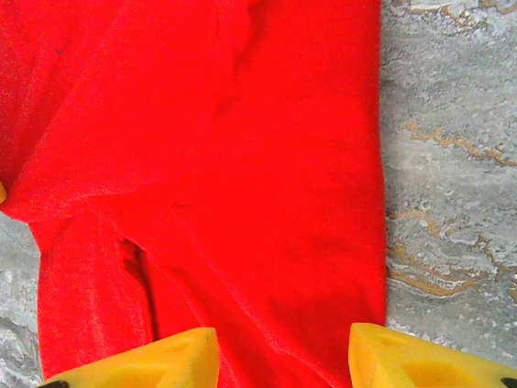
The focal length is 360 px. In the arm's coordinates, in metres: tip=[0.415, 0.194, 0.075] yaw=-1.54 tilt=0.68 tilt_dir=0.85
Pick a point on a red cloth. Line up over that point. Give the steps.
Red cloth: pixel (181, 141)
Going straight down, the gripper lands at: (357, 293)
Gap right in the image ≈ -0.088 m
Gap up in the image ≈ 0.070 m
Image right, in the arm's axes = (cos(yaw), sin(yaw)) = (cos(-1.54), sin(-1.54)) = (0.031, -1.000)
Image up, in the arm's axes = (-sin(yaw), cos(yaw)) = (1.000, 0.031)
Move = gap right · image right + gap up · image up = -0.088 · (0.031, -1.000) + 0.070 · (1.000, 0.031) = (0.067, 0.090) m
New position = tip + move = (0.415, 0.194) + (0.067, 0.090) = (0.482, 0.284) m
Length of the move = √(0.067² + 0.090²) = 0.112 m
Lined up already (within 0.02 m)? 0.112 ≥ 0.02, so no
